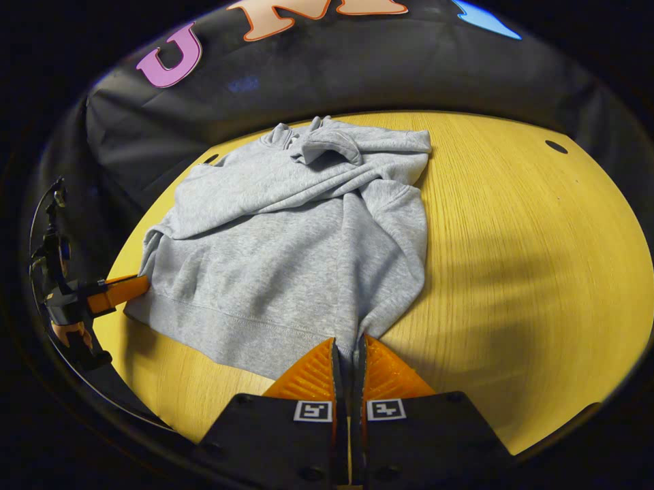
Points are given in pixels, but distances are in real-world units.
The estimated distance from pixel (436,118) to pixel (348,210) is 37.0 centimeters.
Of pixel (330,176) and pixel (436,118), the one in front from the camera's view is pixel (330,176).
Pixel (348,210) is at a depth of 20.5 centimeters.
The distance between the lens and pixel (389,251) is 17.4 centimeters.
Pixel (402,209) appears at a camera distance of 19.3 centimeters.
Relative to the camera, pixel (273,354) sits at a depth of 14.9 centimeters.
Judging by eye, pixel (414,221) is 18.5 centimeters from the camera.
